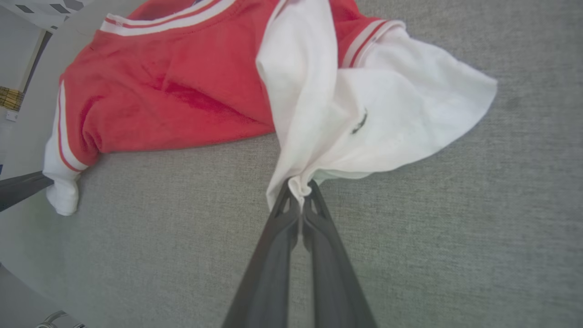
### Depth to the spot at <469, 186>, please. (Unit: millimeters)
106 mm

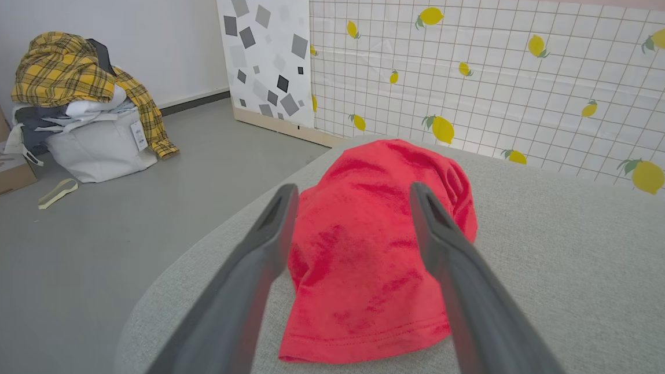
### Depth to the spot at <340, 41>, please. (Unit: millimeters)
1060 mm

